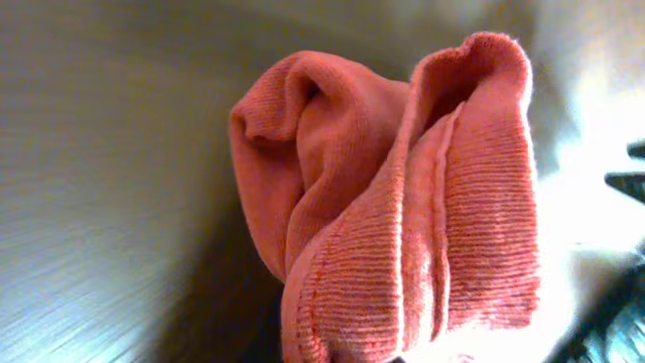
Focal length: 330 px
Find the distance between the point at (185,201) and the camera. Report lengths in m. 0.121 meters
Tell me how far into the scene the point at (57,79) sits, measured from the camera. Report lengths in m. 0.094 meters
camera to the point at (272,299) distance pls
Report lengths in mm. 153 millimeters
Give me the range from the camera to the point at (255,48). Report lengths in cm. 11.9 centimeters
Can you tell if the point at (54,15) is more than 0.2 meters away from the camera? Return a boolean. false
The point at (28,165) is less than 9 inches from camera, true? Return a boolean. true
